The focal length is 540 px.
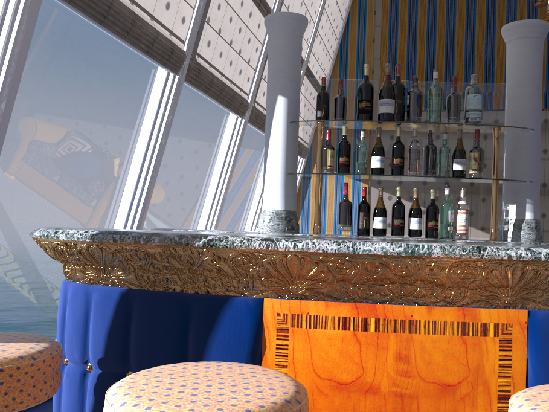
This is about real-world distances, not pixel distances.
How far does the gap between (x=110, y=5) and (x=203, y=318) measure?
2.11 meters

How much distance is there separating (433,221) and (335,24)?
5771mm

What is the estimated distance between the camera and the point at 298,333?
1427 millimetres

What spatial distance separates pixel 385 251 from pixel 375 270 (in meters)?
0.06

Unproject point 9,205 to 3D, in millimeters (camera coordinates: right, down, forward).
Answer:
(-10766, -33, 22234)

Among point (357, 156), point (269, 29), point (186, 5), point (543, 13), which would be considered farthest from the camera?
point (543, 13)

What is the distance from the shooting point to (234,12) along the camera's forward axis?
447cm

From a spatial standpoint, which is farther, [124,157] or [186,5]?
[124,157]

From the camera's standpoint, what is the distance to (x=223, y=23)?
4346mm

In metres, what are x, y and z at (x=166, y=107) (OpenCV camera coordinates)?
(-0.77, -0.71, 3.87)

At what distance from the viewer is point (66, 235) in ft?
5.15

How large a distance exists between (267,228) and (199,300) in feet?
4.11

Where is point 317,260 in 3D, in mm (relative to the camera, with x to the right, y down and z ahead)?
(110, 139, 1369)

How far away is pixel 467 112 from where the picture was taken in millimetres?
2606

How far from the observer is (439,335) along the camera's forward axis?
4.55ft

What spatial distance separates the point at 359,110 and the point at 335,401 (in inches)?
63.5

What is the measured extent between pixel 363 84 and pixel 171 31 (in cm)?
161

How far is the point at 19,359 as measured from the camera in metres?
1.22

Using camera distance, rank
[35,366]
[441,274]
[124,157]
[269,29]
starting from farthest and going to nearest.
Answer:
1. [124,157]
2. [269,29]
3. [441,274]
4. [35,366]

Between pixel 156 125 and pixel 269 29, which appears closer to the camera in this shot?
pixel 269 29

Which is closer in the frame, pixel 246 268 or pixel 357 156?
pixel 246 268

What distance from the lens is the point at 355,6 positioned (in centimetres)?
815

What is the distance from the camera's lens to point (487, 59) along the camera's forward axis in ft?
24.6
